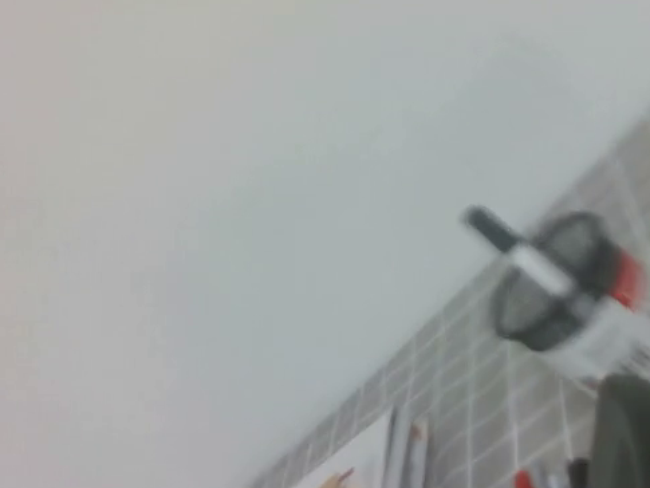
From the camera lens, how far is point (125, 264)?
2.891 feet

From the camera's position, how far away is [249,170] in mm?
807

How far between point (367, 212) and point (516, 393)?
272mm

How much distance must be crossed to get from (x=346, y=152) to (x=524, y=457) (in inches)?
13.98

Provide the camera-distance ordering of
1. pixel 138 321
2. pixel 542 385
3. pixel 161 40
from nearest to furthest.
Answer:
pixel 542 385, pixel 161 40, pixel 138 321

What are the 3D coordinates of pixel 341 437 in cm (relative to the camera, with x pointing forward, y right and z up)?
(87.4, 1.7, -21.2)

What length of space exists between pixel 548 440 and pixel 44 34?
0.56 meters

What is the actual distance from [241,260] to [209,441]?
27.8 cm

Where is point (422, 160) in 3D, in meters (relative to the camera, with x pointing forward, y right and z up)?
(0.779, 0.094, 0.081)

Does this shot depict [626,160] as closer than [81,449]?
Yes

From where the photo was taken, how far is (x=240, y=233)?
0.84 m

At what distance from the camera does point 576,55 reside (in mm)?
712

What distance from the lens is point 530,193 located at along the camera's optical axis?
78.2 cm

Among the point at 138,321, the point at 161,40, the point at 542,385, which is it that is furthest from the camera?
the point at 138,321

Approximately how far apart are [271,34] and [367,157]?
145 millimetres

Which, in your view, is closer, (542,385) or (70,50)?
(542,385)

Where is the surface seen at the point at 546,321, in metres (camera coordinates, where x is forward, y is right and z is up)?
(0.437, 0.120, -0.042)

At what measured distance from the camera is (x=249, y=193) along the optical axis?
0.82 meters

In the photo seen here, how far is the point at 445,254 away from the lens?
828mm

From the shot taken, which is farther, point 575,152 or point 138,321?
point 138,321

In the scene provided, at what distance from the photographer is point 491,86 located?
73.5cm

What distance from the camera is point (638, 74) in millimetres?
714

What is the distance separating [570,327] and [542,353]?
2.8 cm
